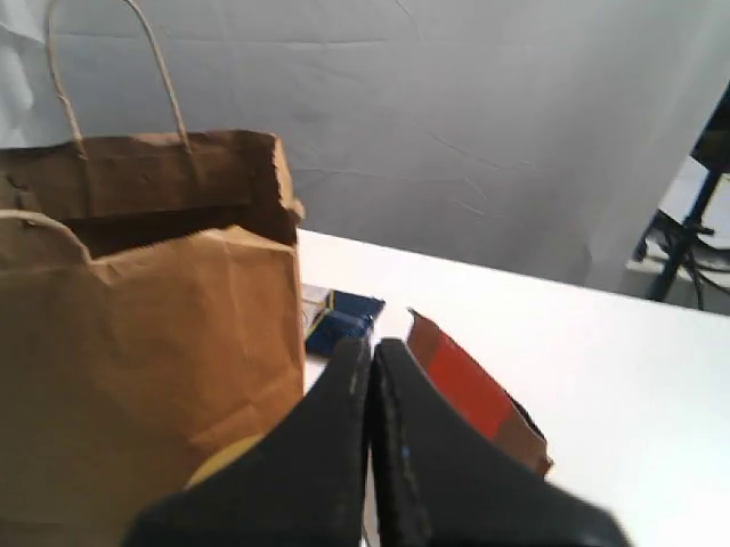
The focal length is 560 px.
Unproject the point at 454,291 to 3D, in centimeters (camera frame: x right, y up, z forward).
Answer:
(11.0, -5.1, 67.8)

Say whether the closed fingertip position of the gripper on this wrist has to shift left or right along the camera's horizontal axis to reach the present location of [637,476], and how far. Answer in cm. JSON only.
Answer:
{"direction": "right", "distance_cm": 23.7}

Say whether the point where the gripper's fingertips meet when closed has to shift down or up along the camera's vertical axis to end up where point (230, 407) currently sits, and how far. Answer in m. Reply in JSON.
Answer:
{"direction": "down", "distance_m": 0.064}

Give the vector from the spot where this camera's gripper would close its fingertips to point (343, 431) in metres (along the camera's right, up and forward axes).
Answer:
(-0.004, 0.008, -0.042)

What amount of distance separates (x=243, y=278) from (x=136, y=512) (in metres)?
0.179

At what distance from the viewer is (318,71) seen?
3.260 ft

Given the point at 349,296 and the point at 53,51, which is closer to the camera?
the point at 349,296

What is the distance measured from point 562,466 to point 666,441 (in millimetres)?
108

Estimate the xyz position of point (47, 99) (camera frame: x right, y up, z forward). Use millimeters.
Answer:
(-626, 297, 1124)

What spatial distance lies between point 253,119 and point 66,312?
0.844 metres

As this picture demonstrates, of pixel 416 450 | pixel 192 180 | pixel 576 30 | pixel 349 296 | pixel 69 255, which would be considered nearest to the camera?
pixel 416 450

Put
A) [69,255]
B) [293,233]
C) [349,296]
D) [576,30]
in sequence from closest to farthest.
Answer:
[69,255]
[293,233]
[349,296]
[576,30]

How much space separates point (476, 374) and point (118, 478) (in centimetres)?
22.9

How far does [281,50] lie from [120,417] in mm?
797

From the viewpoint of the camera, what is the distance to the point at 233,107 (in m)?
1.060

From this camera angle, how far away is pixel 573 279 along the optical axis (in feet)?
3.698

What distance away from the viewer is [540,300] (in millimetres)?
671

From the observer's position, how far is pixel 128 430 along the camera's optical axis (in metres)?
0.325

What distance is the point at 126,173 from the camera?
0.402m

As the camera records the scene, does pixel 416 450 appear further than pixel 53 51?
No

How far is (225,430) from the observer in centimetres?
35.5

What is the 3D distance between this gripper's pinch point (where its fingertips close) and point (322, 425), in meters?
0.042

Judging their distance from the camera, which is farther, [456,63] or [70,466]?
[456,63]

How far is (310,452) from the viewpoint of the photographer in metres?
0.072

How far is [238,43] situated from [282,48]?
0.077 metres

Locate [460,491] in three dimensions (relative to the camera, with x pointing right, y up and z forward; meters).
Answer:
(0.010, -0.026, 0.061)

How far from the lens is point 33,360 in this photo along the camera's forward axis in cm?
28.6
